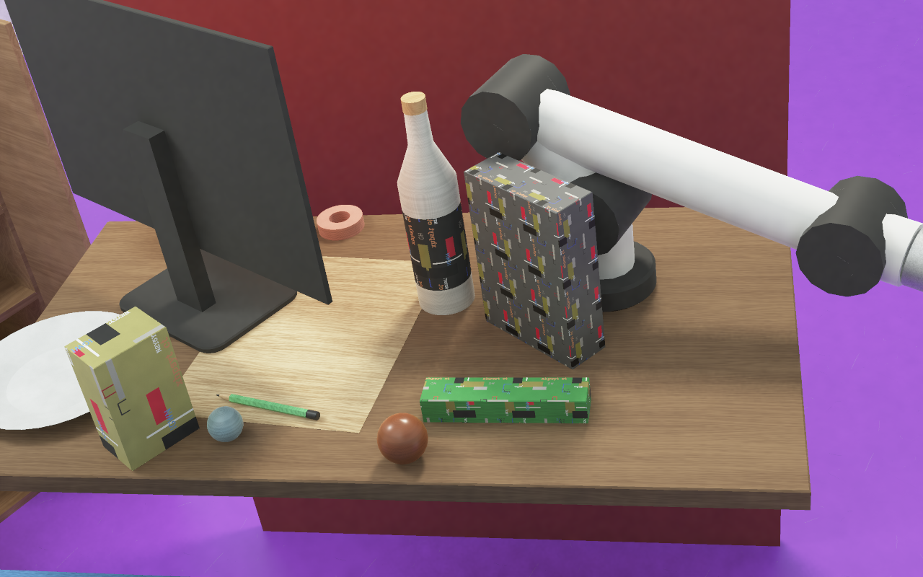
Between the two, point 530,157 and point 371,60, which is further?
point 371,60

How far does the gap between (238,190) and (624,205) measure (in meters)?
0.474

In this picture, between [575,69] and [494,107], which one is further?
[575,69]

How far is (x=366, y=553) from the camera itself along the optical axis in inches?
101.27

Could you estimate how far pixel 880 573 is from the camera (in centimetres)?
235.7

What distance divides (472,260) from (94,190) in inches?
21.99

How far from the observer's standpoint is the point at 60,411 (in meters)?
1.589

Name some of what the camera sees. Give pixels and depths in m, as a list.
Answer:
- pencil (272, 406): 1.536 m
- ball (402, 438): 1.398 m

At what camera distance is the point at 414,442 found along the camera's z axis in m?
1.402

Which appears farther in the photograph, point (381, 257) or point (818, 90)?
point (818, 90)

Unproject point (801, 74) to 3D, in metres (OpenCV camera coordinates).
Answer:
(1.092, -0.687, 4.036)

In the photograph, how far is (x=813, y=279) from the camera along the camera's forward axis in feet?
4.801

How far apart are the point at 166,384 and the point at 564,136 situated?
0.560 m

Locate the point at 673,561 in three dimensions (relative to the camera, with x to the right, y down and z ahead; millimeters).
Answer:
(412, 532, 2448)

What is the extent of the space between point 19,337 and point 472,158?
2.479 feet

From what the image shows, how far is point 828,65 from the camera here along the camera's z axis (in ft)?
13.321

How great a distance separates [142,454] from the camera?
148.7 cm

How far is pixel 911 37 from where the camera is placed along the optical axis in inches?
163.24
